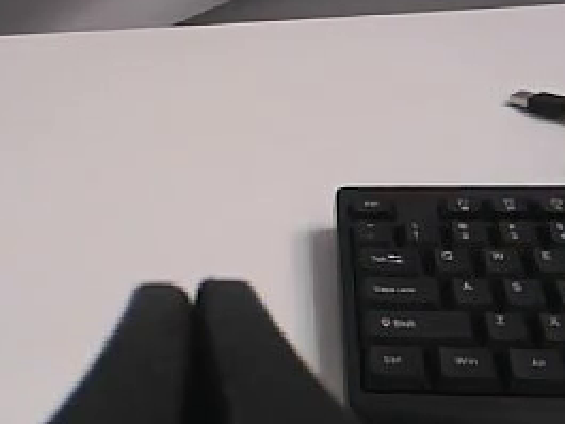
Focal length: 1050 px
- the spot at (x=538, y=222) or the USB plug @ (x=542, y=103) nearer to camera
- The spot at (x=538, y=222).
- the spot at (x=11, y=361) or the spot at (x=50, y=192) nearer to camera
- The spot at (x=11, y=361).
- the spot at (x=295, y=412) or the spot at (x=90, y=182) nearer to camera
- The spot at (x=295, y=412).
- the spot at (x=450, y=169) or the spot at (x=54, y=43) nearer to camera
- The spot at (x=450, y=169).
